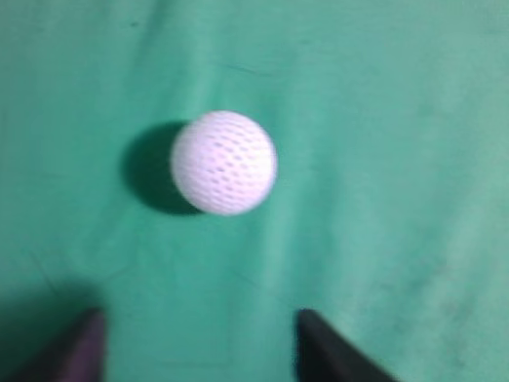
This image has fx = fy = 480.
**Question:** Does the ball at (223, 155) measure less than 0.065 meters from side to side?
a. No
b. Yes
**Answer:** b

